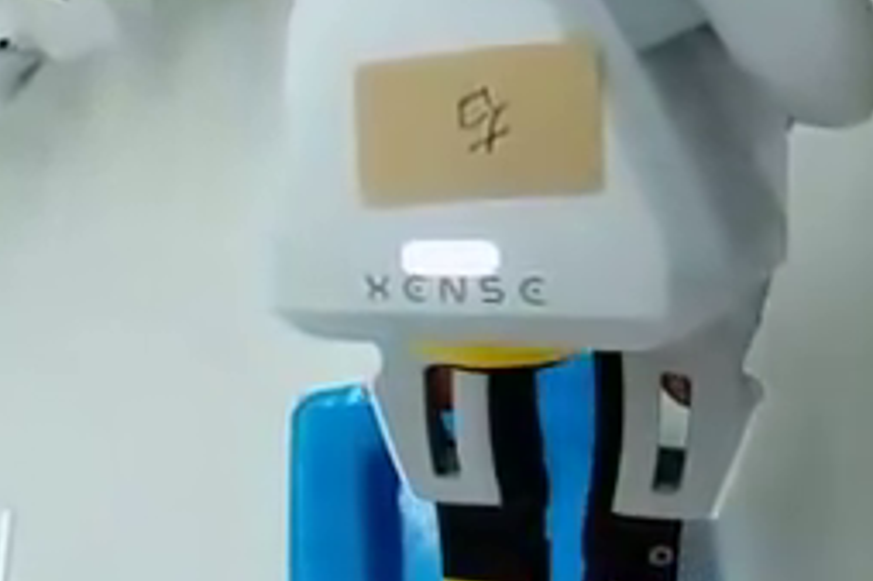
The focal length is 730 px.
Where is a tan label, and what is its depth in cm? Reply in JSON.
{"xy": [500, 122], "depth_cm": 6.9}
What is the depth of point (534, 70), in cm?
6.8
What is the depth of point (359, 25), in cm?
7.2
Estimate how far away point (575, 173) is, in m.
0.069
